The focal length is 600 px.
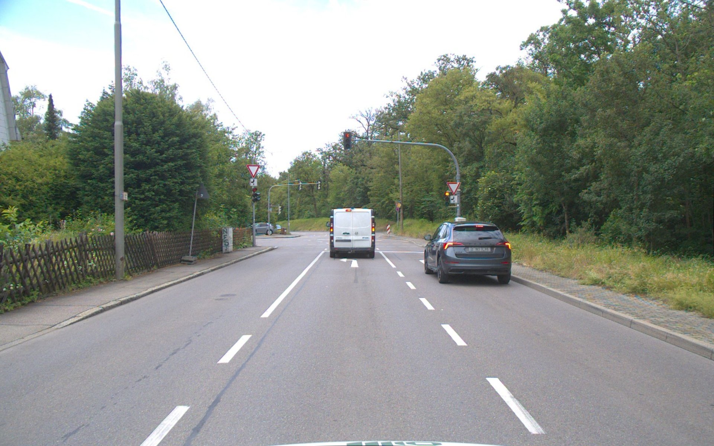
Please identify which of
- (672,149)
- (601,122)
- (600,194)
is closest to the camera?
(672,149)

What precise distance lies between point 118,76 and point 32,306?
20.3 ft

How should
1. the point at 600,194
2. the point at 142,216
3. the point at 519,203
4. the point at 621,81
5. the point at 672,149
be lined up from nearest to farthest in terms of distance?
the point at 142,216
the point at 672,149
the point at 621,81
the point at 600,194
the point at 519,203

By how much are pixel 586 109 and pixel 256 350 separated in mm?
21257

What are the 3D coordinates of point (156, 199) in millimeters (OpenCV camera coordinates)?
(-6539, -608, 19053)

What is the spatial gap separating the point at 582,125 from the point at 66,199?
22700 mm

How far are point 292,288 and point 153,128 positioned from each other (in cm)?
863

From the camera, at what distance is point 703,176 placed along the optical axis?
23.0 meters

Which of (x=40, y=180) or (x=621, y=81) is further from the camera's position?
(x=621, y=81)

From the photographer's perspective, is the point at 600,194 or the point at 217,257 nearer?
the point at 217,257

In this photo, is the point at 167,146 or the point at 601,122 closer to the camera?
the point at 167,146

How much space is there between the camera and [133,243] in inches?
629

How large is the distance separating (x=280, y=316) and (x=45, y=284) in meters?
5.01

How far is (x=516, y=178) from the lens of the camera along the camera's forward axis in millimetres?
35066

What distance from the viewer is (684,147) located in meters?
22.7

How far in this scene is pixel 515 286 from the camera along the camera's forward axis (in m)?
14.3

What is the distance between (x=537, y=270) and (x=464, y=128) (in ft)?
89.5

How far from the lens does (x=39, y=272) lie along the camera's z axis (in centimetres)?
1115

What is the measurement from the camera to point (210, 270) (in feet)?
62.5

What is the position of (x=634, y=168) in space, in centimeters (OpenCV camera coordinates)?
(981, -175, 2169)

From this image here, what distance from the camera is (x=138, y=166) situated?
1923 cm

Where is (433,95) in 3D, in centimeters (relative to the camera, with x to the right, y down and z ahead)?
(599, -996, 5069)

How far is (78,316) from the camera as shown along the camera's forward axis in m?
10.0
